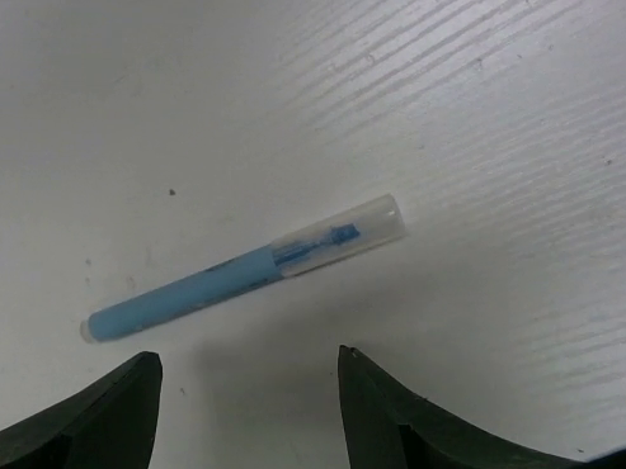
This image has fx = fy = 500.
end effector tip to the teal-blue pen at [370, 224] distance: 54 mm.
